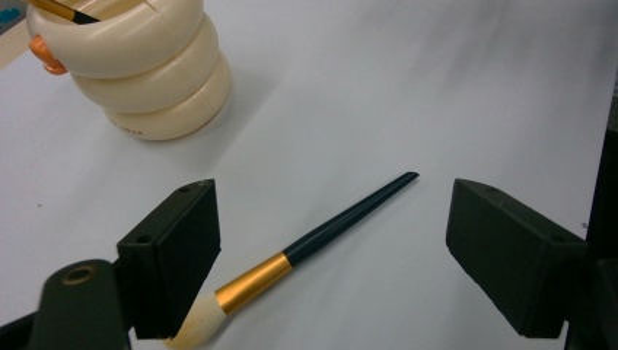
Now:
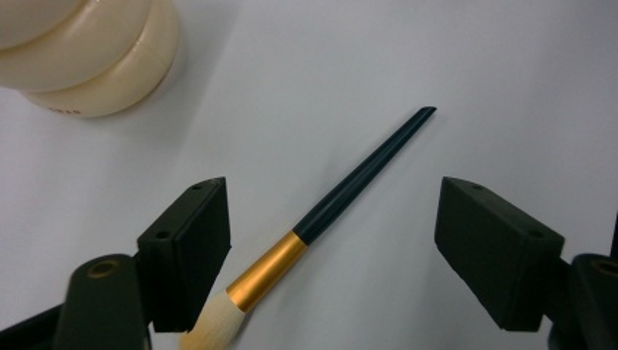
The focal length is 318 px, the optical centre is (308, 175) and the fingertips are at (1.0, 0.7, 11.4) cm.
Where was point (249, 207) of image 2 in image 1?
[249, 229]
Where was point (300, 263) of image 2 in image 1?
[284, 280]
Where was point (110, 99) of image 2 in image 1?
[166, 127]
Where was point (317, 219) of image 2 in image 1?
[305, 244]
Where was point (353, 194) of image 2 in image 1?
[339, 230]
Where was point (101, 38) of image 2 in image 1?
[174, 83]
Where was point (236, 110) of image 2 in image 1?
[259, 151]
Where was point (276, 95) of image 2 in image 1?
[291, 145]
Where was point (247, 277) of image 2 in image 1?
[234, 284]
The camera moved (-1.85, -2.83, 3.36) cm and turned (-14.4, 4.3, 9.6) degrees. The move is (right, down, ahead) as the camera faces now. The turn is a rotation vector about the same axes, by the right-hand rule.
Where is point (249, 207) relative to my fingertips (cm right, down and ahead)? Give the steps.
Match in image 1: (249, 229)
Lens distortion: small
Without the rotation = (249, 229) rotated by (14.4, -4.3, -9.6) degrees = (228, 160)
Shift in y = 160 − 207 = -47 px
Pixels from centre = 160 − 175 = -15 px
Depth = (focal length × move down − pixels from centre × move ahead) / shift = (318 × (-2.83) − (-15) × 3.36) / (-47) = (-899.94 − (-50.4)) / (-47) = -849.54 / (-47) = 18.1 cm
Right of the camera = (x − centre x) × depth / focal length = (249 − 308) × 18.1 / 318 = -3.4 cm
Down from the camera = (y − centre y) × depth / focal length = (207 − 175) × 18.1 / 318 = 1.8 cm
Offset = (right, down, depth) − fingertips = (-3.4, 1.8, 18.1) − (1.0, 0.7, 11.4) = (-4.4, 1.1, 6.7) cm
Between the fingers? no
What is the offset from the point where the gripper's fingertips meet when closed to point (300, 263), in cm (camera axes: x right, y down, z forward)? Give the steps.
Match in image 1: (284, 280)
Lens distortion: small
Without the rotation = (284, 280) rotated by (14.4, -4.3, -9.6) degrees = (272, 202)
Shift in y = 202 − 263 = -61 px
Pixels from centre = 202 − 175 = 27 px
Depth = (focal length × move down − pixels from centre × move ahead) / shift = (318 × (-2.83) − 27 × 3.36) / (-61) = (-899.94 − 90.72) / (-61) = -990.66 / (-61) = 16.2 cm
Right of the camera = (x − centre x) × depth / focal length = (300 − 308) × 16.2 / 318 = -0.4 cm
Down from the camera = (y − centre y) × depth / focal length = (263 − 175) × 16.2 / 318 = 4.5 cm
Offset = (right, down, depth) − fingertips = (-0.4, 4.5, 16.2) − (1.0, 0.7, 11.4) = (-1.4, 3.8, 4.8) cm
Between the fingers? no
